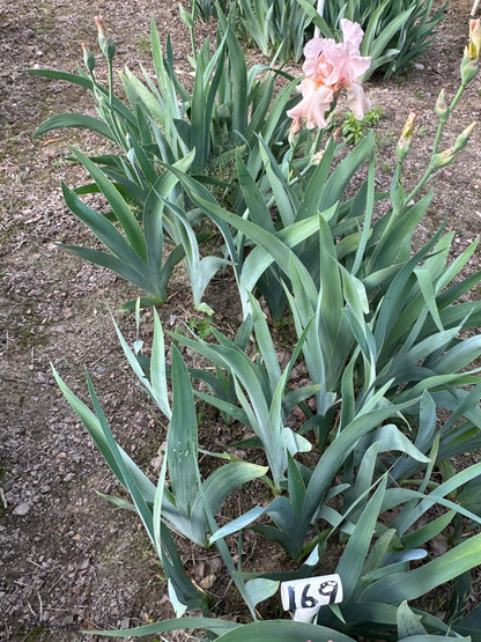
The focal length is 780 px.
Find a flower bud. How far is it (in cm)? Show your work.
Position in the image: (405, 138)
Edges: (399, 161), (413, 111)
Apparent size = sqrt((413 - 399)**2 + (161 - 111)**2) = 52 px
Real size ~ 6.5 cm
Depth = focal length * real size / apparent size = 780 * 6.5 / 52 = 97.5 cm
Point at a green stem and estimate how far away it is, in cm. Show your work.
Position in the image: (436, 144)
Edges: (408, 201), (463, 83)
Apparent size = sqrt((463 - 408)**2 + (201 - 83)**2) = 130 px
Real size ~ 16.4 cm
Depth = focal length * real size / apparent size = 780 * 16.4 / 130 = 98.4 cm
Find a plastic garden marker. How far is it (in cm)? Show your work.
Position in the image: (310, 596)
Edges: (282, 605), (341, 584)
Apparent size = sqrt((341 - 282)**2 + (605 - 584)**2) = 63 px
Real size ~ 6.0 cm
Depth = focal length * real size / apparent size = 780 * 6.0 / 63 = 74.3 cm
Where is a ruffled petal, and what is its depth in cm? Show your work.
Position in the image: (312, 104)
Edges: (305, 125), (318, 85)
Apparent size = sqrt((318 - 305)**2 + (125 - 85)**2) = 42 px
Real size ~ 5.6 cm
Depth = focal length * real size / apparent size = 780 * 5.6 / 42 = 104.0 cm
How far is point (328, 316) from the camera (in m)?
1.054
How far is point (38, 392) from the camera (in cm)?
123.9
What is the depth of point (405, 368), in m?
1.073
